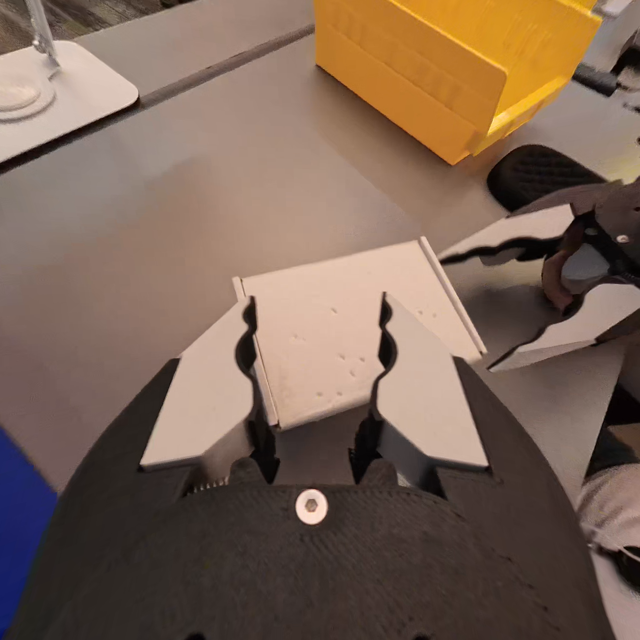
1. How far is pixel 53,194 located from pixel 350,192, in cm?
roughly 30.2 centimetres
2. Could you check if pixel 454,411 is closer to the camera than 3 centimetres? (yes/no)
no
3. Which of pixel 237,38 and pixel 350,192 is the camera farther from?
pixel 237,38
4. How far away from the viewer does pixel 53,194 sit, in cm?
roughly 26.5 centimetres
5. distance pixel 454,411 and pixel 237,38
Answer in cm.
roughly 58.4 centimetres
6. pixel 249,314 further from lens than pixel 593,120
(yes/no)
no
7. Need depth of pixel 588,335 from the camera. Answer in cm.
roughly 18.0 centimetres
